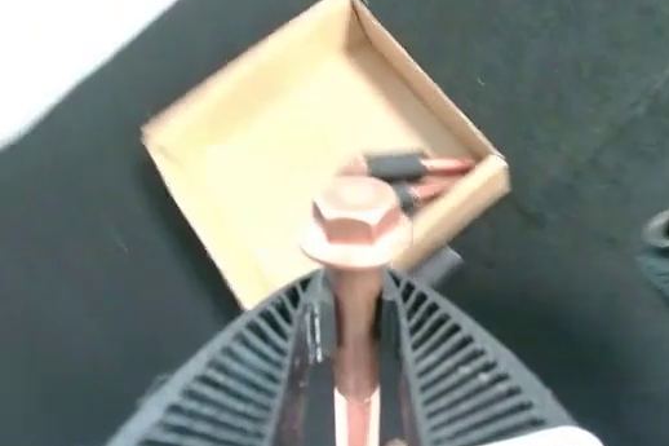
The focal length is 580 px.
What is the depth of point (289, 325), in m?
0.114
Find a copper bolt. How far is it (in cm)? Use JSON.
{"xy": [359, 226], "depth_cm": 11.5}
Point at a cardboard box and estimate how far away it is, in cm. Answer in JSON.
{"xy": [246, 149], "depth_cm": 40.7}
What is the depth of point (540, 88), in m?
0.367
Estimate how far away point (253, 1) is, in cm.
47.0
